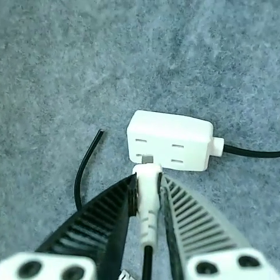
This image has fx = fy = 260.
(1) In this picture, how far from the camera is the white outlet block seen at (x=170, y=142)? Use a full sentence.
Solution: In this image, the depth of the white outlet block seen at (x=170, y=142) is roughly 141 mm.
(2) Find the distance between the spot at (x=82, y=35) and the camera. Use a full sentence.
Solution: The spot at (x=82, y=35) has a depth from the camera of 175 mm.
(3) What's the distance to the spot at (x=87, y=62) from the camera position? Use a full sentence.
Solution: From the look of it, the spot at (x=87, y=62) is 178 mm from the camera.
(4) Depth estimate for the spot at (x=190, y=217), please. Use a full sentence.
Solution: The camera sees the spot at (x=190, y=217) at a depth of 95 mm.
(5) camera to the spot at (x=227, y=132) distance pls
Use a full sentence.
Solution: Looking through the camera, the spot at (x=227, y=132) is about 164 mm away.
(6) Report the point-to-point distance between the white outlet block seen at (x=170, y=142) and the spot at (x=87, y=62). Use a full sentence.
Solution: Measured in 3D, the distance from the white outlet block seen at (x=170, y=142) to the spot at (x=87, y=62) is 83 mm.
